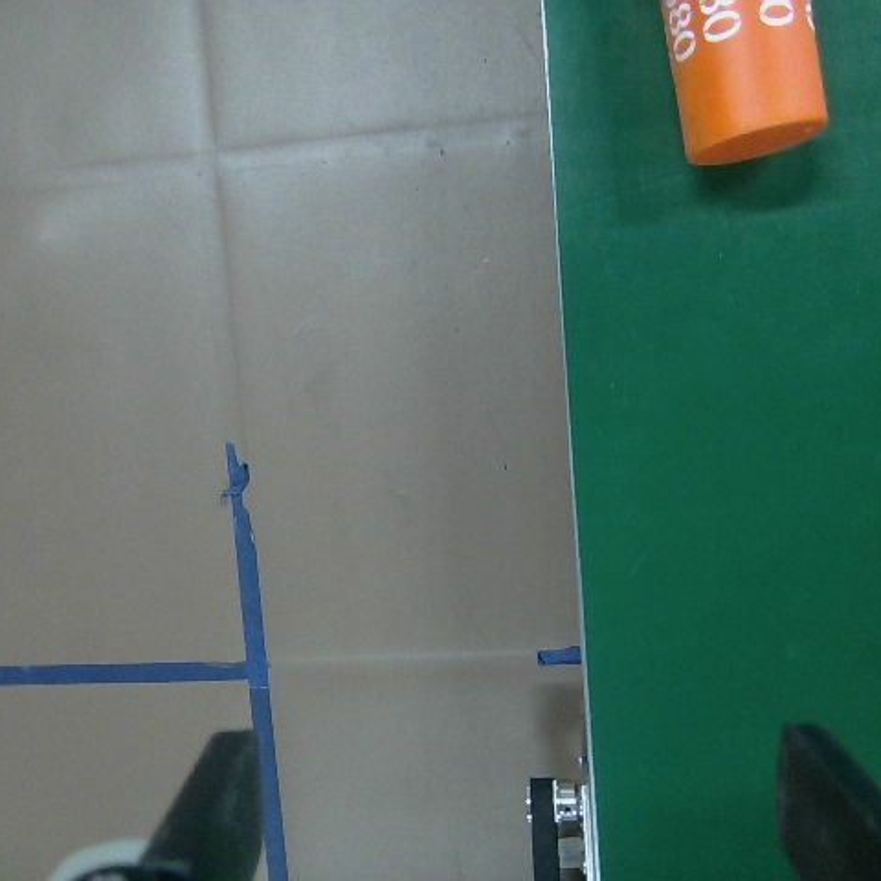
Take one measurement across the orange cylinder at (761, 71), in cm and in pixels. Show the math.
Real span ≈ 4.4 cm
Endpoints: (676, 84), (819, 63)
Apparent span = sqrt((819 - 676)^2 + (84 - 63)^2) = 145 px
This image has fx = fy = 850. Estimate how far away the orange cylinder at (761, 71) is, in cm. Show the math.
Depth = focal length * real span / apparent span = 850 * 4.4 / 145 = 25.8 cm
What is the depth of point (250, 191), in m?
0.40
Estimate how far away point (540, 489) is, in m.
0.39
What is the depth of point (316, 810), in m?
0.42
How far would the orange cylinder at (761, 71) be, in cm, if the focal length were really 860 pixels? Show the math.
Depth = focal length * real span / apparent span = 860 * 4.4 / 145 = 26.1 cm
